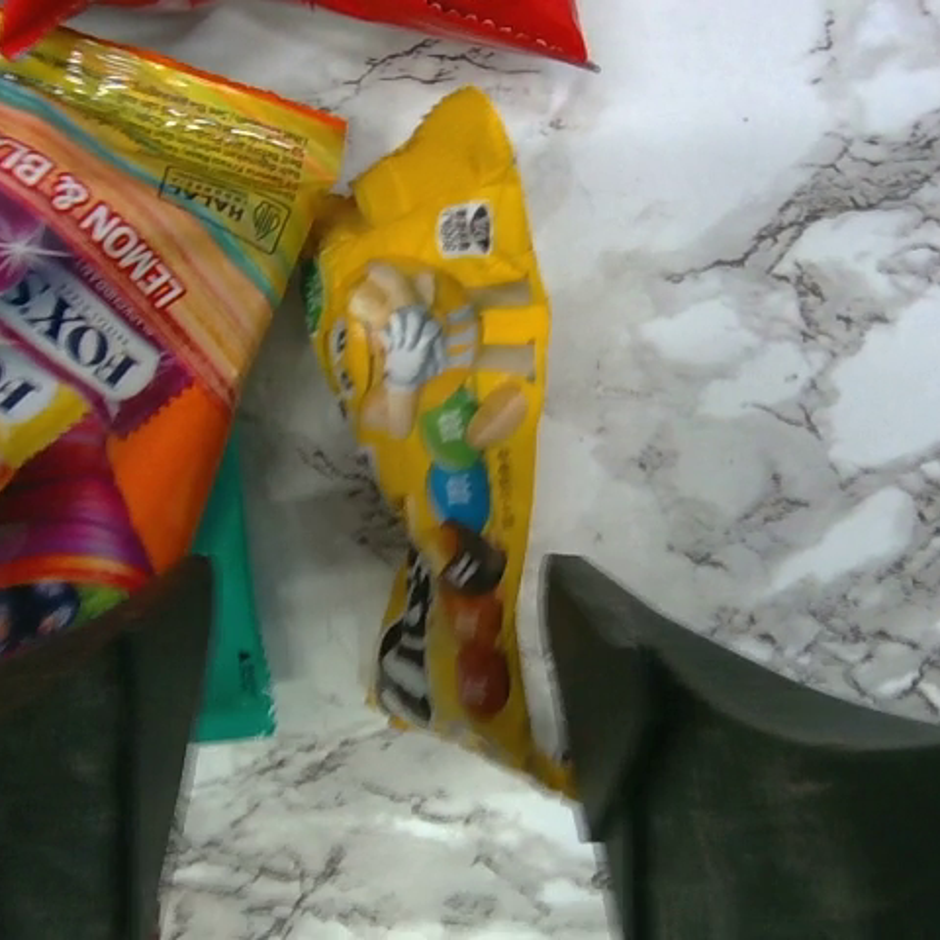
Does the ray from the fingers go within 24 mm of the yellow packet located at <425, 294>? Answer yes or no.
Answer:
No.
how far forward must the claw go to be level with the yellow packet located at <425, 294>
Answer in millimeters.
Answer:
22
